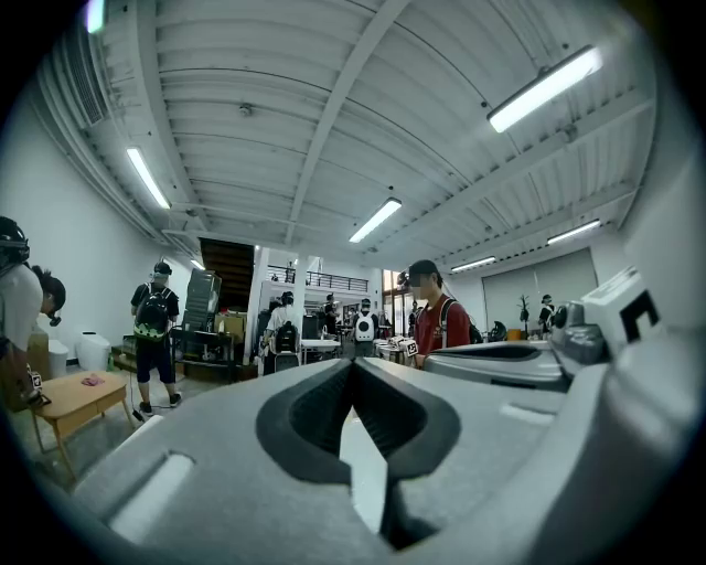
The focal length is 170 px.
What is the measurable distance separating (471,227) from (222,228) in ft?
14.898

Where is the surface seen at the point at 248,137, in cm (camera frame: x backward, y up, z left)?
(-114.3, 133.0, 99.6)

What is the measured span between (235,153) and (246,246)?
7.569 feet

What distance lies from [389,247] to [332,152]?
6.846 feet

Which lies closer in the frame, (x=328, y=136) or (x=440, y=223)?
(x=328, y=136)

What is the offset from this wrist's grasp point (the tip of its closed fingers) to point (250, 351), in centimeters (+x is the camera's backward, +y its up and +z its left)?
(-247.1, -131.5, 186.3)

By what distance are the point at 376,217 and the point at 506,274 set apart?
455.0 centimetres

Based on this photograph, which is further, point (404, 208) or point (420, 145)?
point (404, 208)

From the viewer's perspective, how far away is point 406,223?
2591mm

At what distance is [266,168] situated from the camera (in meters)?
1.542

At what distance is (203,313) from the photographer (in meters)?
2.306

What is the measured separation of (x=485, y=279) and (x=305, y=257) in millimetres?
5170

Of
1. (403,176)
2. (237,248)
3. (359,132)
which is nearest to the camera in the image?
(359,132)

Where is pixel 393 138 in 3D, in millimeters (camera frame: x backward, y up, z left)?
(-1240, 1268, -369)

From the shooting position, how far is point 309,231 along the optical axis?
292.9 cm

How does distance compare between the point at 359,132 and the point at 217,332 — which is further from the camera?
the point at 217,332

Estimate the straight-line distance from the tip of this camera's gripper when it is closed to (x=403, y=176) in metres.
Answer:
2.046

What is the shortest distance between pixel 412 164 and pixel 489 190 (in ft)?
3.164

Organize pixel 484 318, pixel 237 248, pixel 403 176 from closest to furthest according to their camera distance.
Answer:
pixel 403 176 → pixel 237 248 → pixel 484 318

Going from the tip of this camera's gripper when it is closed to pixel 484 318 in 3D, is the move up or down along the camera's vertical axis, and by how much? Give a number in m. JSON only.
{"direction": "down", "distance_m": 1.205}

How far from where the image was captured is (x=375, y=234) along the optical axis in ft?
9.848

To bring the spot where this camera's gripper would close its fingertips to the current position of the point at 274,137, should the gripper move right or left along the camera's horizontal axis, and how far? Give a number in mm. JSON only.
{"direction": "left", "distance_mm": 749}

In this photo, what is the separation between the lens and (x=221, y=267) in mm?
3176

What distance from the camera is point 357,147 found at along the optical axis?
53.43 inches

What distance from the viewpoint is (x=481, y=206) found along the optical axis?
1.973 m

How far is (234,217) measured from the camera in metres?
2.392

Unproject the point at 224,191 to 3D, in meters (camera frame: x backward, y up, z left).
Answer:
(-1.783, 1.164, 1.760)
